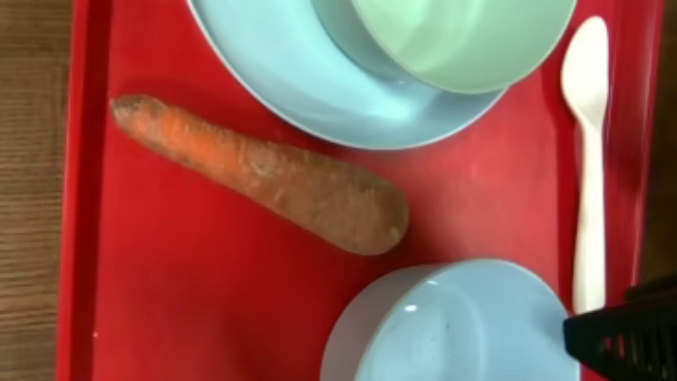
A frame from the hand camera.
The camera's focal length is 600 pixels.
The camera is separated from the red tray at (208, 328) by 248 mm.
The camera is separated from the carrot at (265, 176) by 233 mm.
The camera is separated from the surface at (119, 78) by 224 mm.
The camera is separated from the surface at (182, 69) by 236 mm.
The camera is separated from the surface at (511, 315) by 286 mm.
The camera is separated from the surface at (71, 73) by 212 mm.
